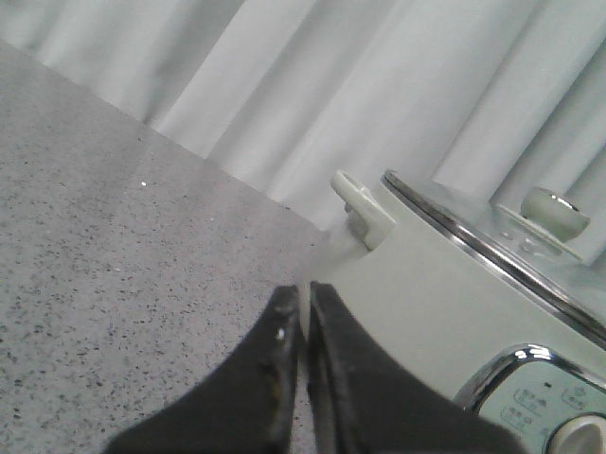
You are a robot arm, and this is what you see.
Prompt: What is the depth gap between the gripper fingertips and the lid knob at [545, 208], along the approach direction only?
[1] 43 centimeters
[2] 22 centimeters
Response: 2

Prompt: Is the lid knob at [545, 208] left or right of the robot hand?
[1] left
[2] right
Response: 2

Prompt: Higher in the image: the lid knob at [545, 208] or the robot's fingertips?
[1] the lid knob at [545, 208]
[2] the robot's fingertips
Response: 1

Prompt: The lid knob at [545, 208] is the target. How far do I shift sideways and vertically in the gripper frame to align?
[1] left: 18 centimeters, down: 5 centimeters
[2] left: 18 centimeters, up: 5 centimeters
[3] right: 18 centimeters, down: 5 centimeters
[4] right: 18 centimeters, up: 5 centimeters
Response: 3

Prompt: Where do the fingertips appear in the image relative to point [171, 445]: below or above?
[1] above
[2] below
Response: 1

